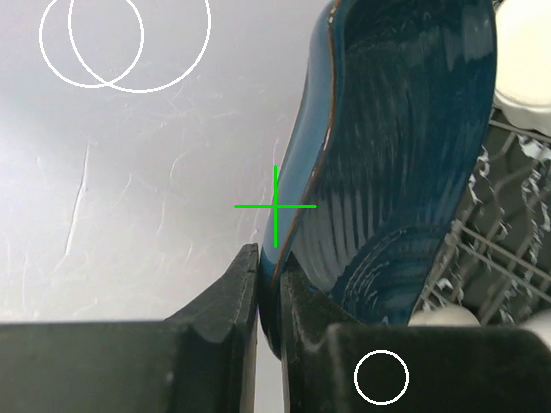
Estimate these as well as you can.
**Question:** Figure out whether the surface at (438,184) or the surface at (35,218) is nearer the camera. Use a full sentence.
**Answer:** In the depth comparison of the surface at (35,218) and the surface at (438,184), the closer one is the surface at (438,184).

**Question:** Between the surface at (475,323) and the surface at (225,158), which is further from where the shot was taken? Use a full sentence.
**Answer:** Measured from the camera, the farther of the surface at (225,158) and the surface at (475,323) is the surface at (225,158).

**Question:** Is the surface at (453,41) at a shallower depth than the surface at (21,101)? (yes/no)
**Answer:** Yes

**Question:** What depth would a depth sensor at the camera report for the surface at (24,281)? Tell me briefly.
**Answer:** The surface at (24,281) is at a depth of 314 mm.

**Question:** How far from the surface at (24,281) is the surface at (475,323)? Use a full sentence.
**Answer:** The surface at (24,281) lies at a distance from the surface at (475,323) of about 401 mm.

